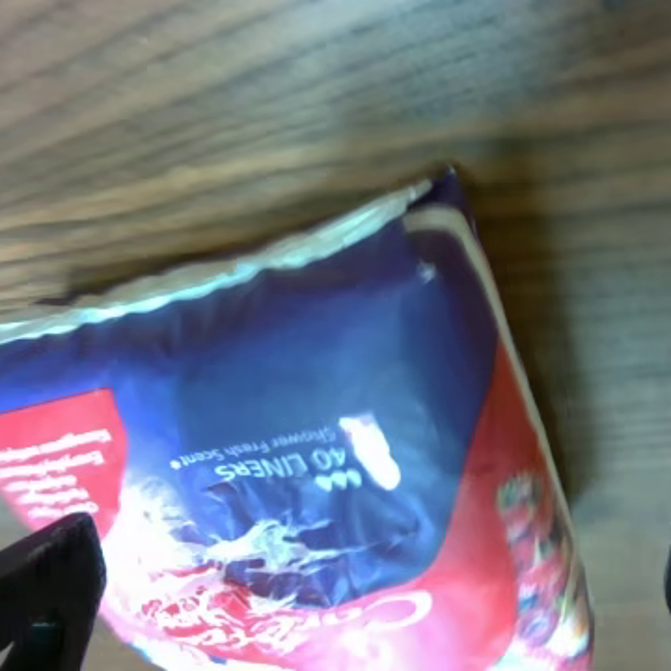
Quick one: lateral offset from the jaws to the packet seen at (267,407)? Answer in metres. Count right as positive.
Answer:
-0.021
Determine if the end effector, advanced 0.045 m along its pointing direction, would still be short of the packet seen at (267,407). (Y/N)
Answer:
N
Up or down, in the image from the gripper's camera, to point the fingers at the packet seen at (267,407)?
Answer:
up
